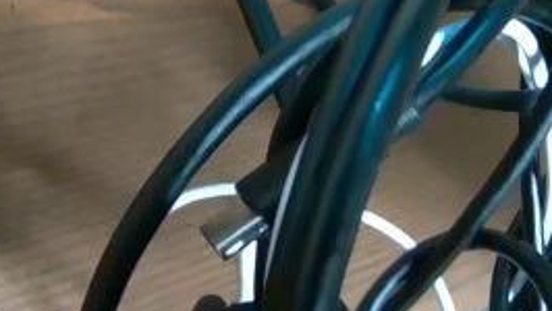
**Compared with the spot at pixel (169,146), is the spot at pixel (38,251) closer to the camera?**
Yes

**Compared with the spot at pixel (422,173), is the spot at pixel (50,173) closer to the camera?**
Yes

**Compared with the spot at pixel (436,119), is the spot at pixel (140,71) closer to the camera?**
Yes

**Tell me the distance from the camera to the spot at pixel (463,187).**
38.4 centimetres

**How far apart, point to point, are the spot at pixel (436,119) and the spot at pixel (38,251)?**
23.4 centimetres

